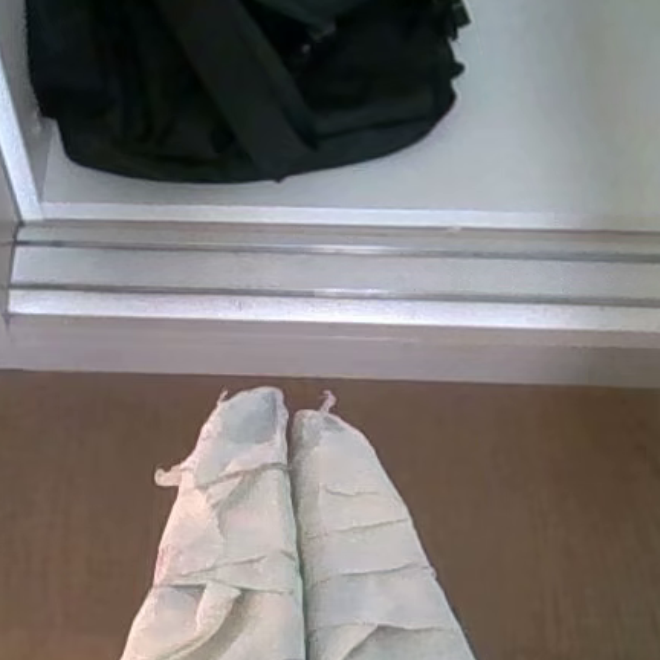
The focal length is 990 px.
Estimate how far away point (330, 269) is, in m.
0.778
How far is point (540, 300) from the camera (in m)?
0.763
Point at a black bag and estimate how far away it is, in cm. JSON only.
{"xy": [239, 28], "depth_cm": 70.3}
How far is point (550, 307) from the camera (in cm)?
75.9
